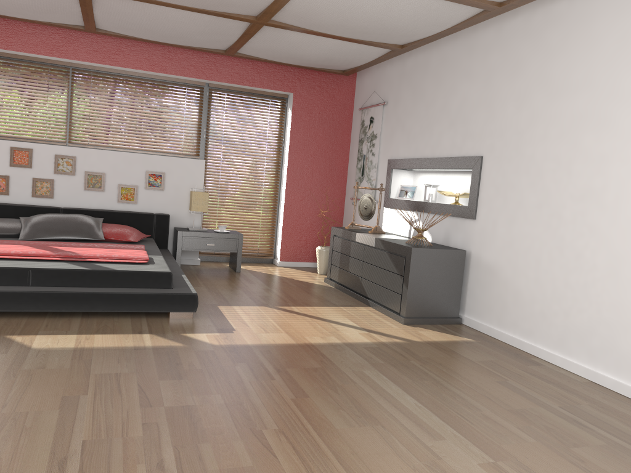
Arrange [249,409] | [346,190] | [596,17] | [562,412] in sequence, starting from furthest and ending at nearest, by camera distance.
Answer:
1. [346,190]
2. [596,17]
3. [562,412]
4. [249,409]

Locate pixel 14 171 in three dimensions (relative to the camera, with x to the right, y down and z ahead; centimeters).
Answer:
(-306, -66, 555)

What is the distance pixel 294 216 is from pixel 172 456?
16.0 feet

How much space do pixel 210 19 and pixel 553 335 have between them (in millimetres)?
3699

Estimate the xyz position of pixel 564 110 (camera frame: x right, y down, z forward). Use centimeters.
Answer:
(164, -83, 360)

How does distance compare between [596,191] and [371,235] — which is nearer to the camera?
[596,191]

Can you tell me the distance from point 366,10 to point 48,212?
12.2ft

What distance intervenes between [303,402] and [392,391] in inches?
20.3

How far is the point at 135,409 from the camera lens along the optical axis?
7.62ft

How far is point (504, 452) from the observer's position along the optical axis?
223 cm

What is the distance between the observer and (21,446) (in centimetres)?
194

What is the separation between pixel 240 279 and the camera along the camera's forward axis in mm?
5606

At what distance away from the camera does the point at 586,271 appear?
336 centimetres

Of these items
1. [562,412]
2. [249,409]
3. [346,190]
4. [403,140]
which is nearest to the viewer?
[249,409]

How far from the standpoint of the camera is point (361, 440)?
223 cm

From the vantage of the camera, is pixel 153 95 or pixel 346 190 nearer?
pixel 153 95

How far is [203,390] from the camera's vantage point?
102 inches

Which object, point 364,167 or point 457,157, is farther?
point 364,167

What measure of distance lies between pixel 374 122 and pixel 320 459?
15.5 feet

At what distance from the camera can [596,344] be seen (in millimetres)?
3269

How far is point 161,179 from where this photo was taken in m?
6.04

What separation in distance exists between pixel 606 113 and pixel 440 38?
5.92ft

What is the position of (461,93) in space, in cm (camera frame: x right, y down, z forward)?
(126, -122, 469)
